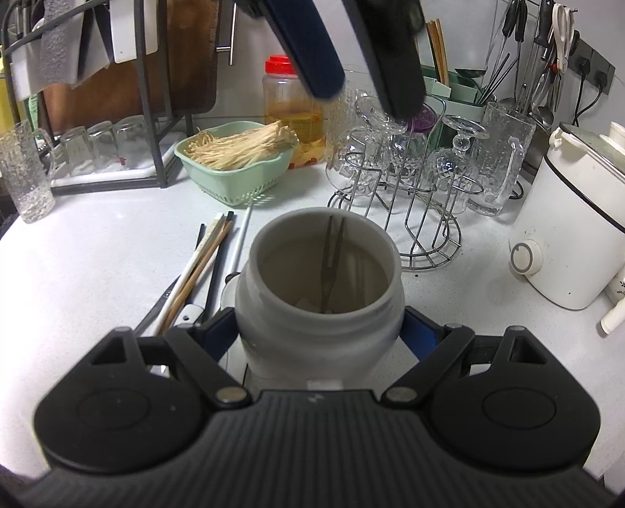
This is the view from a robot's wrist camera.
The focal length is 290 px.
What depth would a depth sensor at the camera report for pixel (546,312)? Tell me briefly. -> Roughly 24.7 cm from the viewpoint.
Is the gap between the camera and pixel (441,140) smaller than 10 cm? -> nope
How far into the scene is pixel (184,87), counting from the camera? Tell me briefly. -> It's 35.8 cm away.
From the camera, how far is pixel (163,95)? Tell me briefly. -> Around 34.7 cm.
